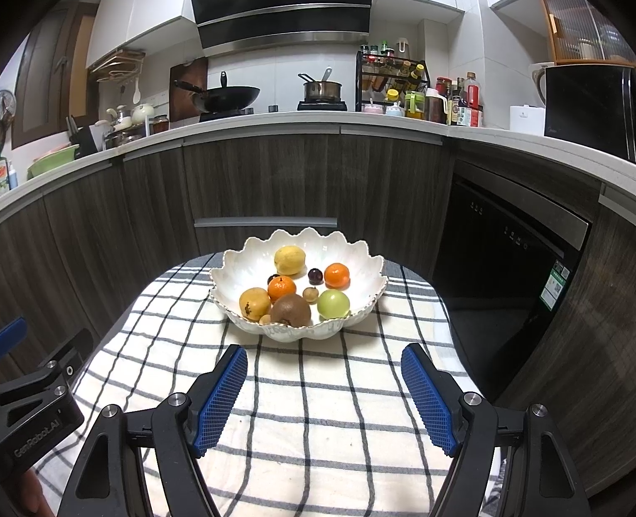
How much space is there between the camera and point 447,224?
84.1 cm

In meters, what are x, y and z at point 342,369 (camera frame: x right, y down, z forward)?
(0.032, 0.144, 0.311)

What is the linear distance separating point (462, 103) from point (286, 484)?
1118mm

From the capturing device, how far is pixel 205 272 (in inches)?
20.57

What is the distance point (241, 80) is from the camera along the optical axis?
3.783 feet

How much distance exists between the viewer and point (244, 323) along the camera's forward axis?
309mm

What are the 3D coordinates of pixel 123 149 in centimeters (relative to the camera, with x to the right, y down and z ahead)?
(-83.9, -49.3, 79.8)

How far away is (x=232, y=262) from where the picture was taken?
1.480ft

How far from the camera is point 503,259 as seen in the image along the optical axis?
494mm

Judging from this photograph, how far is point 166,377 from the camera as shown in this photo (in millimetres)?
279

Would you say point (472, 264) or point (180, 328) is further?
point (472, 264)

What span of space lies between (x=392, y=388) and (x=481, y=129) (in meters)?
0.640

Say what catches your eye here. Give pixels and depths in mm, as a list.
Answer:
- kiwi [290, 310]: 333 mm
- checked cloth [320, 408]: 258 mm
- white scalloped bowl [236, 263]: 457 mm

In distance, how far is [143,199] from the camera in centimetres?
92.7

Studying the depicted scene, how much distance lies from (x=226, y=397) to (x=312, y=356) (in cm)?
26.6

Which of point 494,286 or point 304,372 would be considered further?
point 494,286

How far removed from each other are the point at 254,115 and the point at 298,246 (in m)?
0.539

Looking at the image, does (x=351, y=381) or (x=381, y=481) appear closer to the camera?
(x=381, y=481)
